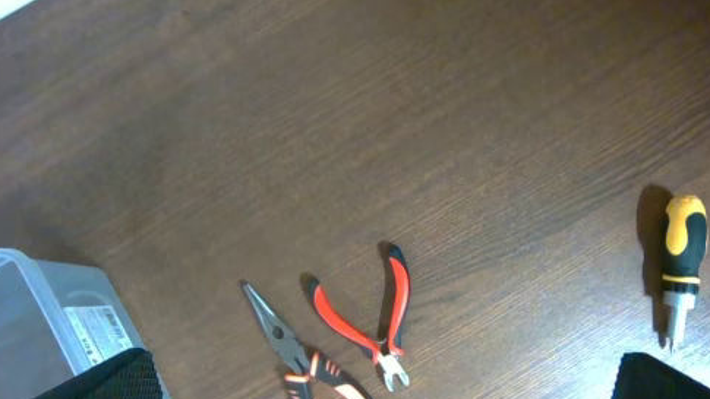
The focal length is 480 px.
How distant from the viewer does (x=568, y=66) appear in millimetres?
393

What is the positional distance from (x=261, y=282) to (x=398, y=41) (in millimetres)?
235

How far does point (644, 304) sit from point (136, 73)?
46.7cm

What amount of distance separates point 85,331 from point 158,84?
0.21 meters

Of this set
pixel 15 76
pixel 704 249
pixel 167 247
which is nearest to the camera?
pixel 704 249

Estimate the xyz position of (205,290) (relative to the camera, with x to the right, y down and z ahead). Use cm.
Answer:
(-12.0, 7.4, 39.3)

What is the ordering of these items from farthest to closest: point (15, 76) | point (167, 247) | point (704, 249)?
point (15, 76) → point (167, 247) → point (704, 249)

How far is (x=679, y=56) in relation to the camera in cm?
38.5

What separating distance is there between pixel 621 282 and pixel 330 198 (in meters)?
0.24

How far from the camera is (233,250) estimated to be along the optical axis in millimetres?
395

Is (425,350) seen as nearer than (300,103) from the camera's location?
Yes

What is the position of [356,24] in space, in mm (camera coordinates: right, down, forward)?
(2, -153, 416)

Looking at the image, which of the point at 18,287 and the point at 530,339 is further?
the point at 18,287

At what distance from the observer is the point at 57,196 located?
0.42 meters

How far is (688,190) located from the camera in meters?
0.37

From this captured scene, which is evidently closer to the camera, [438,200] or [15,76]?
[438,200]

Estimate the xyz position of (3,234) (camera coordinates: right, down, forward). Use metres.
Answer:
(-0.295, 0.030, 0.416)

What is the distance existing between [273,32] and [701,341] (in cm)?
43.4

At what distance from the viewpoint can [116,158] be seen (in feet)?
1.37

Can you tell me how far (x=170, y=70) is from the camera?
42.5cm

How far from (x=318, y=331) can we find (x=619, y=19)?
14.44 inches

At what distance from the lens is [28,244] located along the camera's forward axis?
0.41 m

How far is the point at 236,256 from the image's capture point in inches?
15.53
